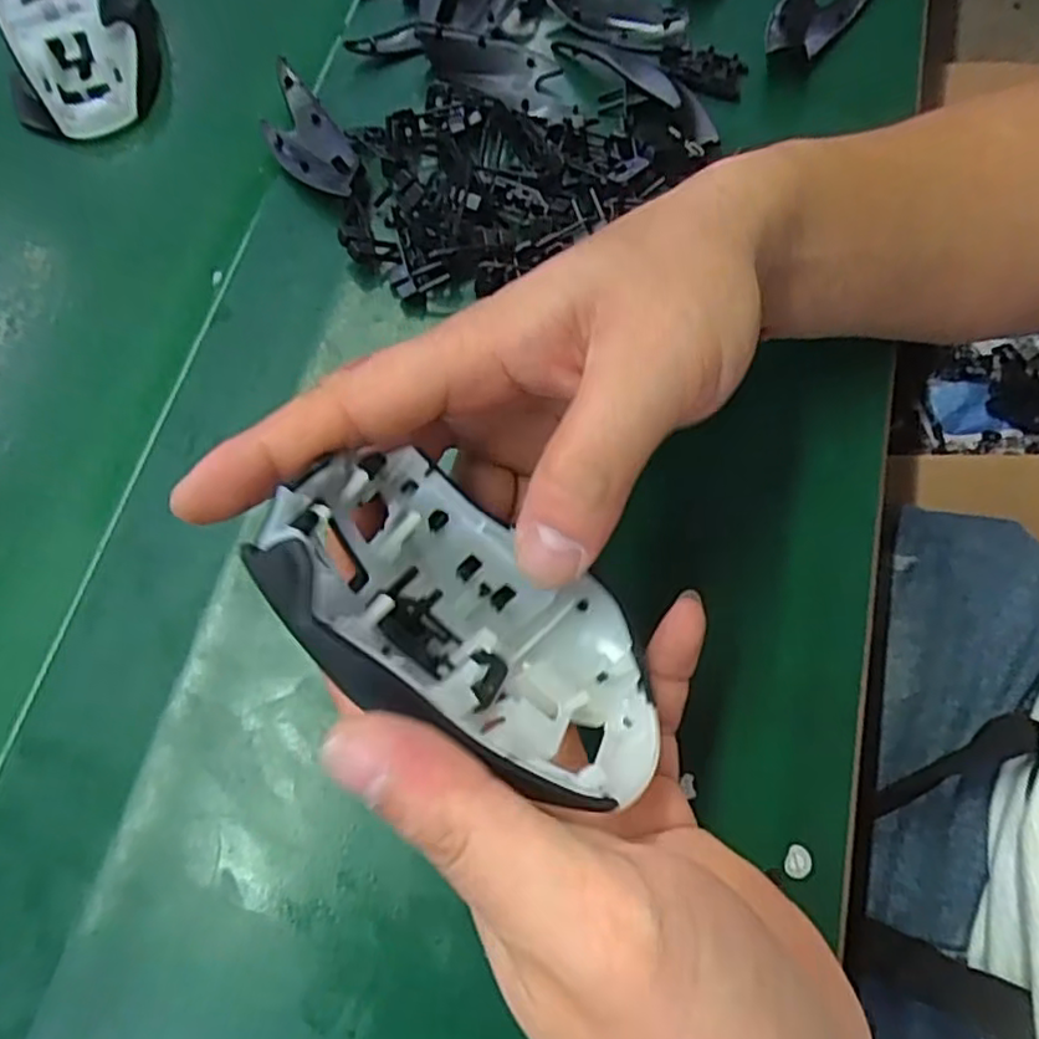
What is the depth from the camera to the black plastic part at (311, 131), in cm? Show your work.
Edges: (277, 63), (359, 167)
Actual size parallel to the image plane: about 6.3 cm
Size in the image = sqrt((359 - 277)^2 + (167 - 63)^2) = 132 px
Focal length: about 770 px
Depth = focal length * actual size / size in the image = 770 * 6.3 / 132 = 36.8 cm
